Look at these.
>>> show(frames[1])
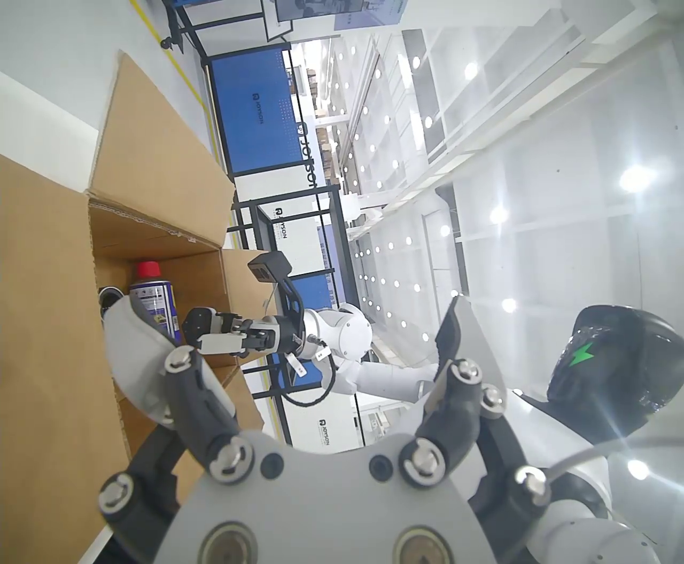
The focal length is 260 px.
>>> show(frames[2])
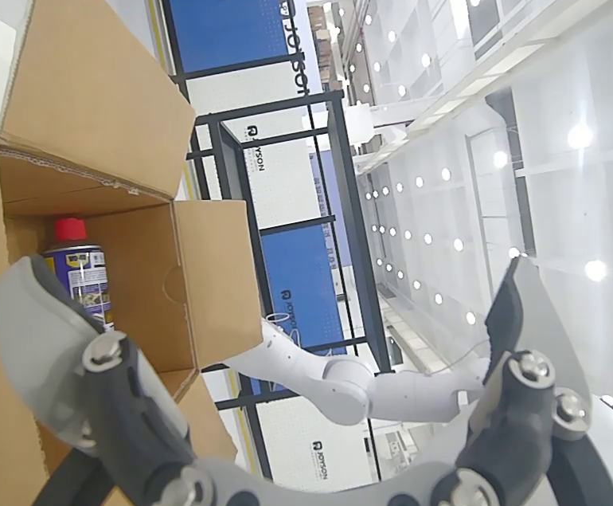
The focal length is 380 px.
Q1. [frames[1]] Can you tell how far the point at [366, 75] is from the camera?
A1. About 485 cm from the camera.

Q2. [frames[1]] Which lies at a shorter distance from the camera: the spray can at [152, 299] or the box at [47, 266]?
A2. The box is closer to the camera.

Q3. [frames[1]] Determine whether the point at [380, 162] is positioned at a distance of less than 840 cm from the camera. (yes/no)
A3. yes

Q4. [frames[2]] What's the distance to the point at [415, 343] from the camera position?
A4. I'd say 619 cm.

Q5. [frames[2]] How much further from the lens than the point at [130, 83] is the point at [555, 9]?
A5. Roughly 315 cm farther from the camera.

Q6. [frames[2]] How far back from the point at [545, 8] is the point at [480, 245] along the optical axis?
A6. by 167 cm

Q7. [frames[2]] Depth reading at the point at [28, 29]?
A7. Depth: 21 cm.

